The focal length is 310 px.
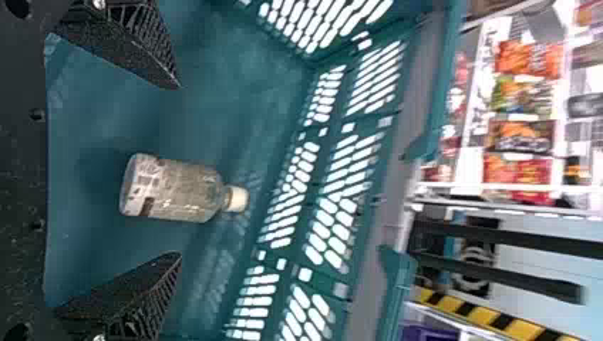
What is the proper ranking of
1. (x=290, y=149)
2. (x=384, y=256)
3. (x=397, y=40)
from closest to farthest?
1. (x=384, y=256)
2. (x=397, y=40)
3. (x=290, y=149)

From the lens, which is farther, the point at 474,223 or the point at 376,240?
the point at 474,223

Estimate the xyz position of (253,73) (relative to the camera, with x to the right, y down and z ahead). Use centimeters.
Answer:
(-7.4, -13.6, 43.8)

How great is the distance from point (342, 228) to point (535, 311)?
1.78 m

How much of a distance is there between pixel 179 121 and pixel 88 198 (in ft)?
0.42

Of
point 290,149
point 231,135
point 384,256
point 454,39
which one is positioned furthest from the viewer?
point 290,149

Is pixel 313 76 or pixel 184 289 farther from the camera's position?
pixel 313 76

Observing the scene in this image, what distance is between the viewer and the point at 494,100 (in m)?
1.22

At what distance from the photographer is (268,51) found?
452 mm

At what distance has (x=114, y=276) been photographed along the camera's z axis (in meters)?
0.33

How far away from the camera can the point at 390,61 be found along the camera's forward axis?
34.7 cm

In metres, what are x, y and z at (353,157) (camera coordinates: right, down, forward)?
(0.050, -0.013, 0.330)

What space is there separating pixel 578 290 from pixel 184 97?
138.2 cm

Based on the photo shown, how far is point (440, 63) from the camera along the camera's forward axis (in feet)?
0.94

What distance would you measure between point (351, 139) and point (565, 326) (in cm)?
174.1

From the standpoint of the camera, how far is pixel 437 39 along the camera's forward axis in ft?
0.98

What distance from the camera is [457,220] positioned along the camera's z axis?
196.6 centimetres

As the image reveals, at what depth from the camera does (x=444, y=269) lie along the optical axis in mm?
1411

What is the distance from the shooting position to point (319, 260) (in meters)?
0.31

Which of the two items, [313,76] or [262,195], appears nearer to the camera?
[262,195]

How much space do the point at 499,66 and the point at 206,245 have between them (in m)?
1.35

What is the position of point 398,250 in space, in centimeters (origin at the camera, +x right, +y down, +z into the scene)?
(7.5, 6.6, 25.0)

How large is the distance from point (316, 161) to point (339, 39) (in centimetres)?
16.7
